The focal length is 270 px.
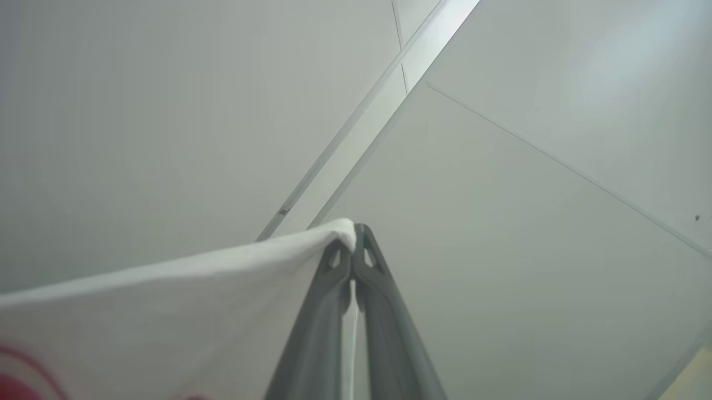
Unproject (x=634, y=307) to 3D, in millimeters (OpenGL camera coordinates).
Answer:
(664, -230, -618)

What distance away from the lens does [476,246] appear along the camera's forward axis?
0.683m

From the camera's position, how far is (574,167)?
0.678 metres

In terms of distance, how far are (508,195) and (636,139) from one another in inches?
14.12

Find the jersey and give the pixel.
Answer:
(194, 311)

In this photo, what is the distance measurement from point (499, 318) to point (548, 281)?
0.479 feet

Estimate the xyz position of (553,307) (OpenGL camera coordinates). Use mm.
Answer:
(471, -230, -640)

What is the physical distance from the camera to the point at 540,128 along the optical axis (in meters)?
0.703

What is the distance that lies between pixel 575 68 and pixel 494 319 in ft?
2.293

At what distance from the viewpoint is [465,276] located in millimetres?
679

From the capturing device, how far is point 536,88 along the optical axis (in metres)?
0.718

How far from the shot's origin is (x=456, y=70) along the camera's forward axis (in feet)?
2.436

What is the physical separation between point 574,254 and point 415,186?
41.7cm

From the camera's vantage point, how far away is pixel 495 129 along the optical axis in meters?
0.714

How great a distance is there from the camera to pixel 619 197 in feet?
2.146
